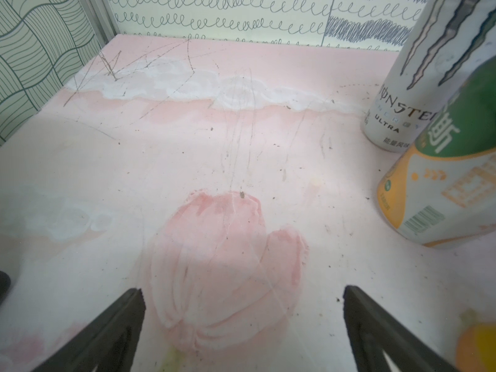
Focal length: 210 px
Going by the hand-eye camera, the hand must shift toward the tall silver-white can up.
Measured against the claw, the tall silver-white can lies right.
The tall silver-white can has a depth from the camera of 13 cm.
